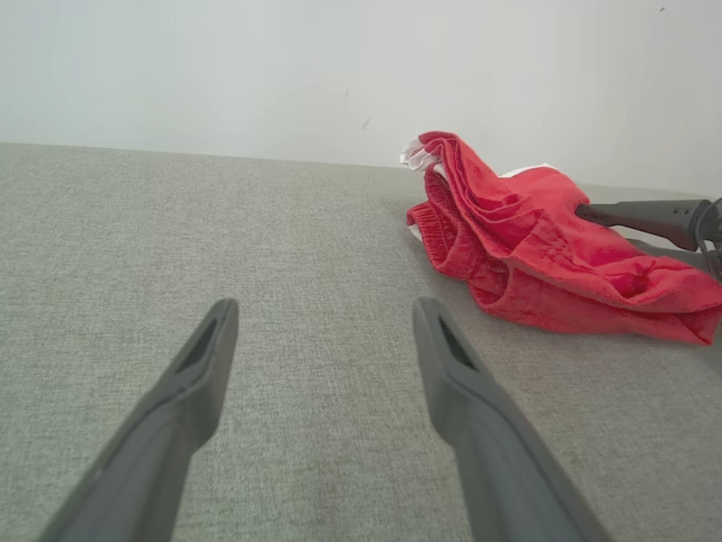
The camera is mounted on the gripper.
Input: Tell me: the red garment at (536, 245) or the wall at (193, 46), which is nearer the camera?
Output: red garment
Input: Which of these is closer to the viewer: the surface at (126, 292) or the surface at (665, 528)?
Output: surface at (665, 528)
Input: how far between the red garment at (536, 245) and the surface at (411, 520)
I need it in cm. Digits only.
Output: 14
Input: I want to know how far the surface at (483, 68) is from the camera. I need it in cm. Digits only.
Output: 57
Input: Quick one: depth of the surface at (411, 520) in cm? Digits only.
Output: 15
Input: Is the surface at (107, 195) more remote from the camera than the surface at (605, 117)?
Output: no
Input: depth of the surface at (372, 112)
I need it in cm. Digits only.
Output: 56
